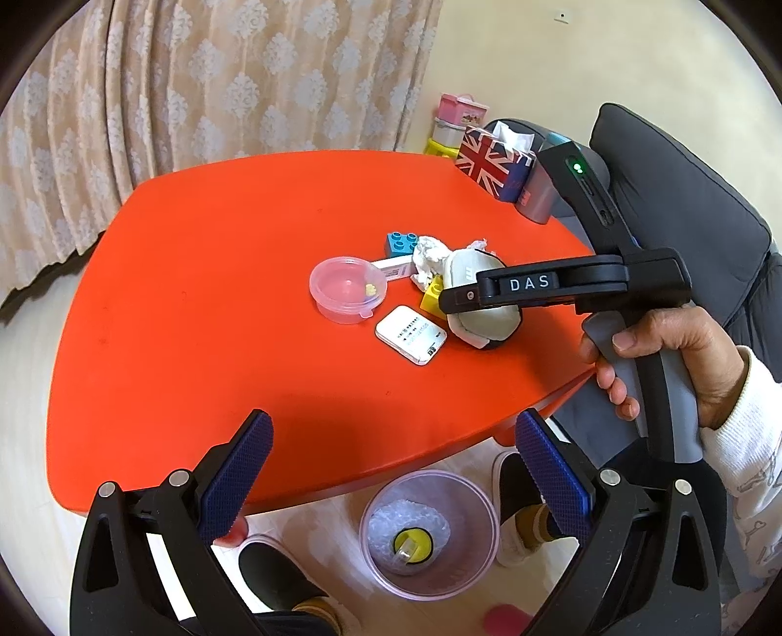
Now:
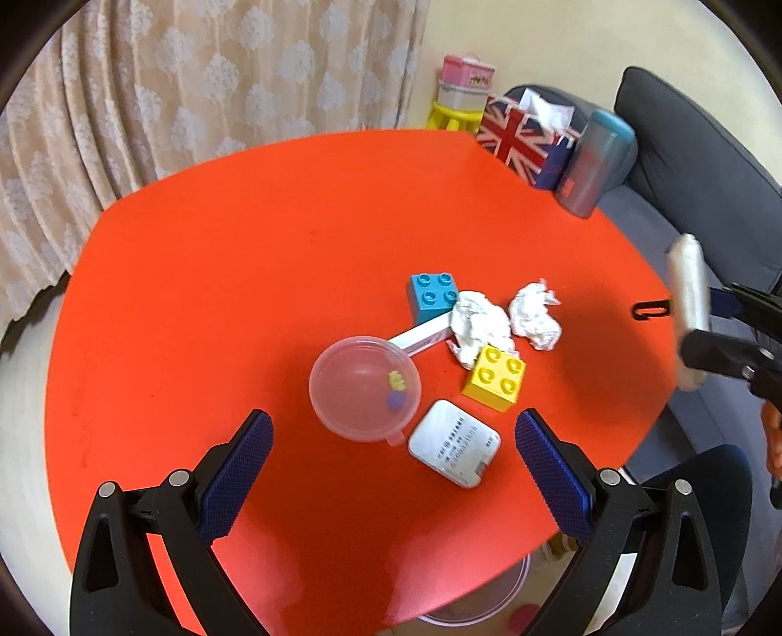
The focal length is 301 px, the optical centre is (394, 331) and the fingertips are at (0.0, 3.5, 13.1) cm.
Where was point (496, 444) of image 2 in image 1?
[443, 337]
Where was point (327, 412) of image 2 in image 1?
[319, 293]
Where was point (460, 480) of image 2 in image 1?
[414, 357]
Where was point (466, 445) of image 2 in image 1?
[420, 334]
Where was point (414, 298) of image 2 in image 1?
[388, 246]
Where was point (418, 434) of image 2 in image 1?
[384, 322]
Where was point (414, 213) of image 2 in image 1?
[396, 206]
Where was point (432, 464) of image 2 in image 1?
[393, 341]
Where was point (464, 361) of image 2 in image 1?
[420, 282]
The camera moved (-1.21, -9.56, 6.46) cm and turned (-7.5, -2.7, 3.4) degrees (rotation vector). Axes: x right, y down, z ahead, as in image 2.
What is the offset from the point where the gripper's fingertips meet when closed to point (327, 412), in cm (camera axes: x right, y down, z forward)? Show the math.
Match in image 1: (319, 293)
Lens distortion: small
With the camera's turn undone = (319, 293) rotated by (7.5, 2.7, -3.4) degrees = (329, 257)
Shift in y = 257 - 412 = -155 px
Pixels from centre = 257 - 331 = -74 px
Depth = (focal length · move down - pixels from centre · move ahead) / shift = (301 · (-9.56) - (-74) · 6.46) / (-155) = (-2877.56 - (-478.04)) / (-155) = -2399.52 / (-155) = 15.5 cm
Right of the camera ≈ -3.6 cm
Down from the camera ≈ 4.4 cm
Offset = (right, down, depth) - fingertips = (-3.6, 4.4, 15.5) - (0.0, 3.5, 13.1) = (-3.6, 0.9, 2.4) cm
If I closed now, would that point be between the fingertips? no
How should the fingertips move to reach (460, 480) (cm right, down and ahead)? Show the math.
Match in image 1: (414, 357)
Lens distortion: too large to triangulate
Estimated depth ≈ 15.0 cm
Right of the camera ≈ 3.7 cm
Down from the camera ≈ 8.3 cm
Offset = (right, down, depth) - fingertips = (3.7, 8.3, 15.0) - (0.0, 3.5, 13.1) = (3.7, 4.8, 1.9) cm
If I closed now, would that point be between the fingertips? no
